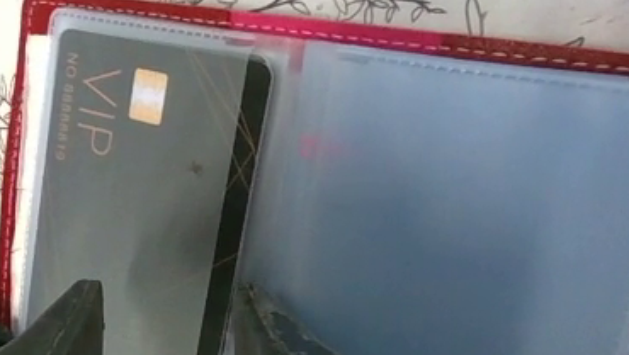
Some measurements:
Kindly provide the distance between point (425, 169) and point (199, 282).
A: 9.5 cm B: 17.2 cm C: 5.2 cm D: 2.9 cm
C
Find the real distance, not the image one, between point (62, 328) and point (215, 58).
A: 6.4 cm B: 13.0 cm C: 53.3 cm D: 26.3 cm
A
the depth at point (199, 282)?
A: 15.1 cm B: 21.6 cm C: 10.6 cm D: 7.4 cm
A
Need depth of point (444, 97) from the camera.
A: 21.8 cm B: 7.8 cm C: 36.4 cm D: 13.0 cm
D
